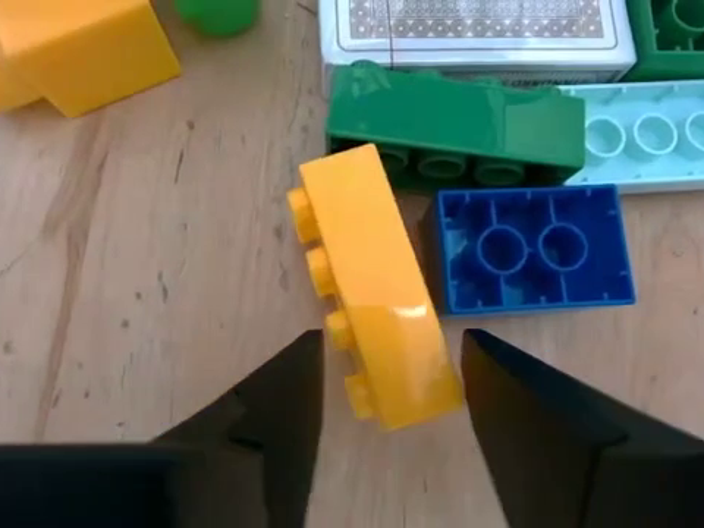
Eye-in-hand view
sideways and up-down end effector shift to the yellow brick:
left 0.006m / up 0.014m
